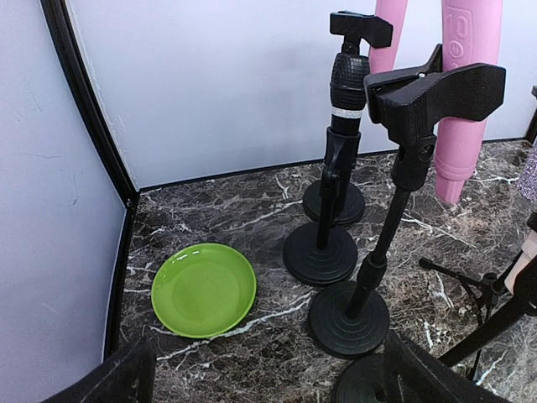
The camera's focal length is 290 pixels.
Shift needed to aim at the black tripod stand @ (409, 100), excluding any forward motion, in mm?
right by 65 and up by 83

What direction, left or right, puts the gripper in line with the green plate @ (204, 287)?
left

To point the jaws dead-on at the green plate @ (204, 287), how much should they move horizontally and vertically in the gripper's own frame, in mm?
left by 85 and down by 183

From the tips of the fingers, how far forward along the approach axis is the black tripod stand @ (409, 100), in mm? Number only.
61

